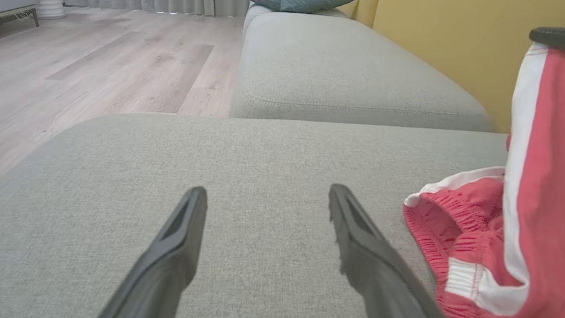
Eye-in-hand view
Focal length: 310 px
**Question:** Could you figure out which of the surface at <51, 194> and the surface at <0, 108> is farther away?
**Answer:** surface at <0, 108>

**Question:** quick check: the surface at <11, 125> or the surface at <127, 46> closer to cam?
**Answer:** surface at <11, 125>

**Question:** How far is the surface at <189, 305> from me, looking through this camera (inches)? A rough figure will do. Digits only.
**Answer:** 8

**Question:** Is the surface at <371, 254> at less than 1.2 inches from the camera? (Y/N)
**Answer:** N

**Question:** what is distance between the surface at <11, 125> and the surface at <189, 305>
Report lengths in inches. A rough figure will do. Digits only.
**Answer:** 51

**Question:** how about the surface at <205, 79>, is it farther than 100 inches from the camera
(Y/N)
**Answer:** N

